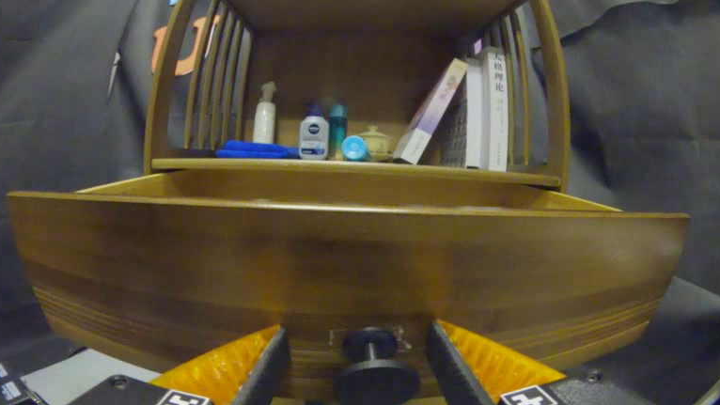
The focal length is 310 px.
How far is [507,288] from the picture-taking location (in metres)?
0.139

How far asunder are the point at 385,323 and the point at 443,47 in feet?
2.403

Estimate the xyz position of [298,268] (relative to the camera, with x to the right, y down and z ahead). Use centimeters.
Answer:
(-2.7, 3.3, 13.0)

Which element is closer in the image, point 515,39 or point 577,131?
point 515,39

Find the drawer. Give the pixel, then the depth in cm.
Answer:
(349,257), 13.1 cm

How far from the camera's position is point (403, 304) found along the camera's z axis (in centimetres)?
13.7

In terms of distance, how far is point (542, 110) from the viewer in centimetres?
98.4

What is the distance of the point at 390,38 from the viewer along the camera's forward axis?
636 mm

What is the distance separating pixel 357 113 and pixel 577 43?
89.3cm

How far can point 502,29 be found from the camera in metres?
0.467

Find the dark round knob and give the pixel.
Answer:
(373, 378)

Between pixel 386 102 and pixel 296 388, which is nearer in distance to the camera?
pixel 296 388

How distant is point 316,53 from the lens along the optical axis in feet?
2.096

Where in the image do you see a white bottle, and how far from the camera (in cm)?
(265, 115), 60.6 cm

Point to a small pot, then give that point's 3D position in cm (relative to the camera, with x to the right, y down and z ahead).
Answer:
[376, 141], at (3.2, -13.7, 59.1)

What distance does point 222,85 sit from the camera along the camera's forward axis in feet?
1.680

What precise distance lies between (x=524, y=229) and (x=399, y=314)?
7.7 cm

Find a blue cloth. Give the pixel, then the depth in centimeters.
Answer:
(253, 150), 52.5 centimeters

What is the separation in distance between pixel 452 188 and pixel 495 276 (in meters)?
0.251

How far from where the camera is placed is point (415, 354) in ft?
0.468

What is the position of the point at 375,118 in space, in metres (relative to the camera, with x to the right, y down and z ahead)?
(0.035, -0.214, 0.664)

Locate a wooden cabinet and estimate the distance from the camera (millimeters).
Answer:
[358, 100], 658 millimeters

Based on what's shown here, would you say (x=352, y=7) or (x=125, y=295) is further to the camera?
(x=352, y=7)
